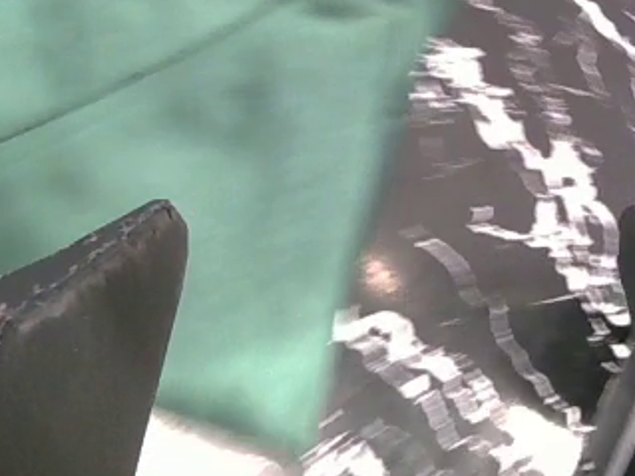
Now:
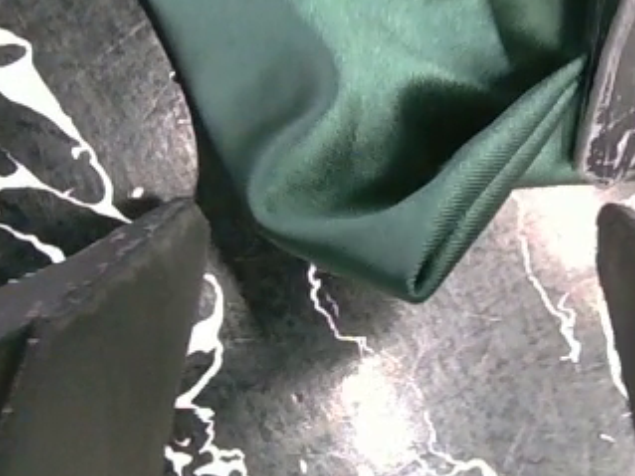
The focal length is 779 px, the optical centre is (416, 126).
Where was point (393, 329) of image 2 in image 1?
out of view
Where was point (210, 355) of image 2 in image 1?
out of view
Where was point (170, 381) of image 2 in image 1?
on the gripper
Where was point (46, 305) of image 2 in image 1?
on the gripper
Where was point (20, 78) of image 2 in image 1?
out of view
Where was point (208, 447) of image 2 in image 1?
out of view
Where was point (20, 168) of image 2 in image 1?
out of view
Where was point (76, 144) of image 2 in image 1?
out of view
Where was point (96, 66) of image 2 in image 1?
out of view
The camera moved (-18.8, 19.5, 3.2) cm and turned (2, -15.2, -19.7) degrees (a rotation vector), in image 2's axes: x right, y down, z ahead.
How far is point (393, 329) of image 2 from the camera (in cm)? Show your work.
Same point in image 1: out of view, so can't triangulate
Depth: about 18.5 cm
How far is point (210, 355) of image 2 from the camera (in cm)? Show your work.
Same point in image 1: out of view, so can't triangulate
Depth: about 16.8 cm
